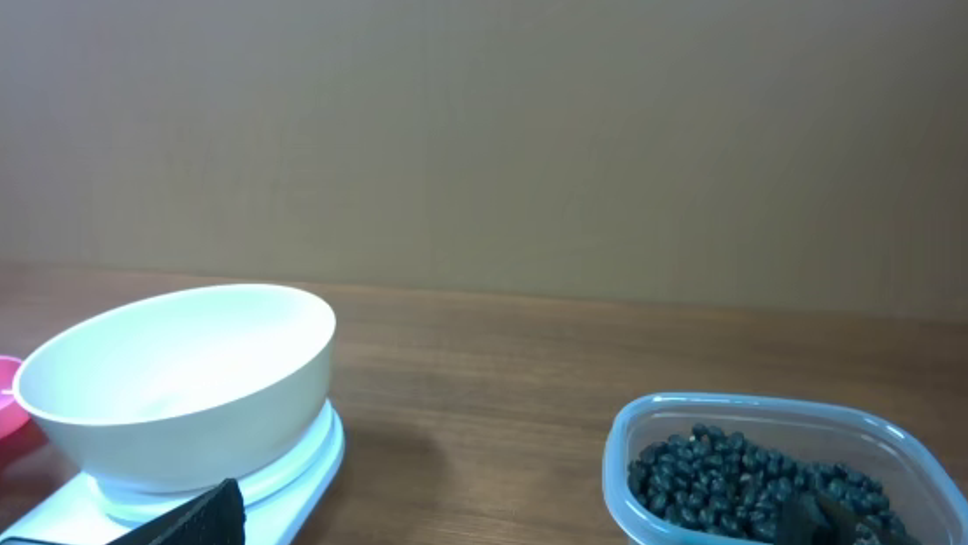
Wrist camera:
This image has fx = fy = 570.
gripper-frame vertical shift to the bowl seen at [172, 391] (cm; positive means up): -14
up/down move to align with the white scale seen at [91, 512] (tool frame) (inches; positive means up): -6
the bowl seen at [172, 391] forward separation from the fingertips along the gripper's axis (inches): 10
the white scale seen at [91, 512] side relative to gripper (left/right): left
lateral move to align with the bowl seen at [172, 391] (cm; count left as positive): 24
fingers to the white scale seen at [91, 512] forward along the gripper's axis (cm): 17
